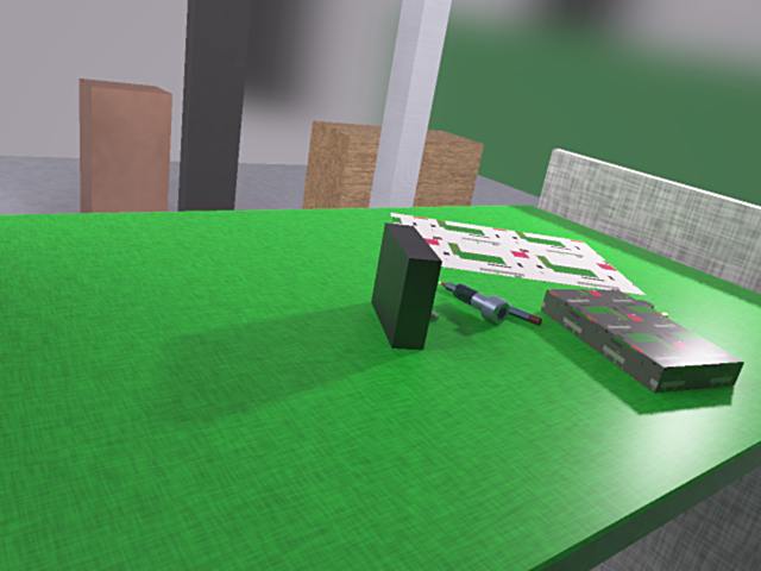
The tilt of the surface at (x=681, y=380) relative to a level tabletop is 90 degrees.
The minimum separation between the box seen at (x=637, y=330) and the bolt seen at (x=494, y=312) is 59 mm.
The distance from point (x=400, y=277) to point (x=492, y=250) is 347 mm.
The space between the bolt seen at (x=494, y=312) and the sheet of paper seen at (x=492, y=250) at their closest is 98 mm.
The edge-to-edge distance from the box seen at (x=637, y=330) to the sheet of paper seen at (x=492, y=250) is 65 mm.
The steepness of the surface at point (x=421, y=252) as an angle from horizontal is 0 degrees.
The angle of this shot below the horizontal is 21 degrees.
